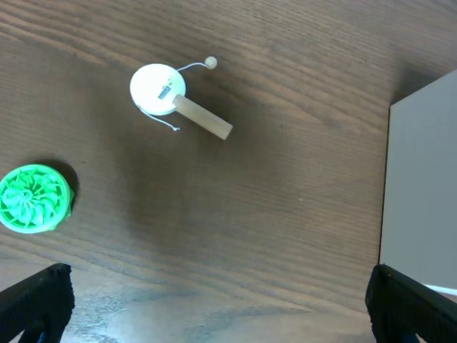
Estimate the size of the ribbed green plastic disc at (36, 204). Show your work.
Real size ~ 5.2 cm
Edges: (8, 174), (56, 225)
Apparent size = sqrt((56 - 8)**2 + (225 - 174)**2) = 70 px
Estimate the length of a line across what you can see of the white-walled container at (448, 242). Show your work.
Real size ~ 18.4 cm
Edges: (448, 74), (448, 292)
Apparent size = 292 - 74 = 218 px
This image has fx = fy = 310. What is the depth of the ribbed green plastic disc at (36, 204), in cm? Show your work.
Distance = focal length * real size / apparent size = 310 * 5.2 / 70 = 23.0 cm
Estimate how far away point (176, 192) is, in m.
0.273
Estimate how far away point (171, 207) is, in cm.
27.0
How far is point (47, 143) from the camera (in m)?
0.260
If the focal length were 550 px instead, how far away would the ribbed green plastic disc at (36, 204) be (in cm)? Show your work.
Distance = focal length * real size / apparent size = 550 * 5.2 / 70 = 40.9 cm
